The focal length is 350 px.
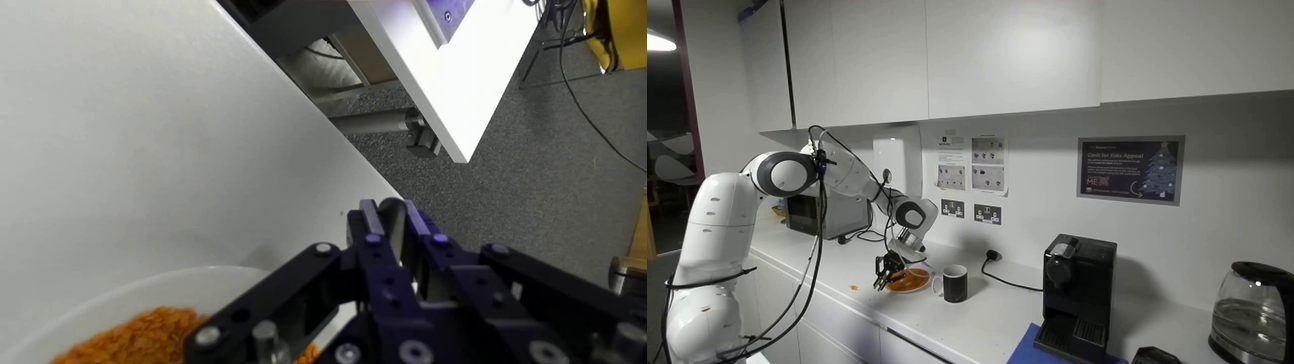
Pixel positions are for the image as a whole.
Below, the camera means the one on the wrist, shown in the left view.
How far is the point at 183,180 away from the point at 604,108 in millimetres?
3929

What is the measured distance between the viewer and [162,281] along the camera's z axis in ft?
0.489

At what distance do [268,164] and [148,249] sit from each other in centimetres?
6.7

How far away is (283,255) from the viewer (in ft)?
0.609

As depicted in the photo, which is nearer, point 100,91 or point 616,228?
point 100,91

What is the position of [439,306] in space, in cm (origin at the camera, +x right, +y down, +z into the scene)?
(3.3, 3.4, 9.3)

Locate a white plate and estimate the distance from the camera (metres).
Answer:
(223, 280), 0.166 metres

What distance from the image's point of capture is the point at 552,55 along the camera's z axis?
246.5 centimetres

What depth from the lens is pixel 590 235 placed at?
3.193 metres

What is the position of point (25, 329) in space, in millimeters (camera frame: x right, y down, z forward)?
(-105, 53, 124)

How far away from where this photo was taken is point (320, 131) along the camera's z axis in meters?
0.195

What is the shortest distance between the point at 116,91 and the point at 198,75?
0.033 meters

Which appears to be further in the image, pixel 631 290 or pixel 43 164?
pixel 631 290

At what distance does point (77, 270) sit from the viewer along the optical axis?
0.432 feet

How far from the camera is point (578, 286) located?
0.099m

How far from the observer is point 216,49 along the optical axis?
0.158m

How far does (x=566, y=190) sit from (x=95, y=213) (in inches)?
133.55
